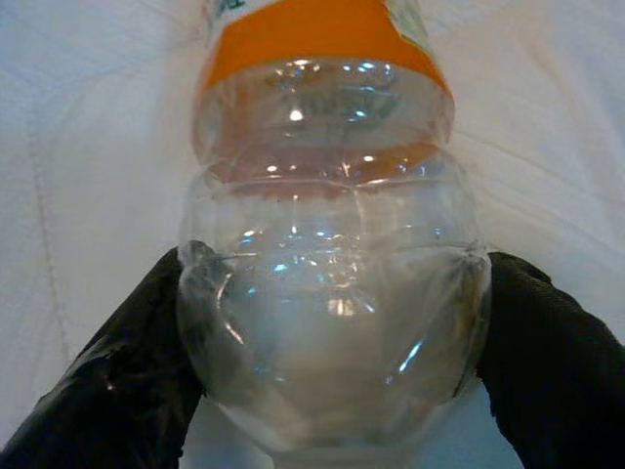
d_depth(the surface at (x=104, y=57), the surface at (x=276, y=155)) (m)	0.043
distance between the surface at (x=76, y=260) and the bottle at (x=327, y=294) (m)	0.073
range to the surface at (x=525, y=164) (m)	0.109
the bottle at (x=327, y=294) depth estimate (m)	0.073
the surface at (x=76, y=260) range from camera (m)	0.104
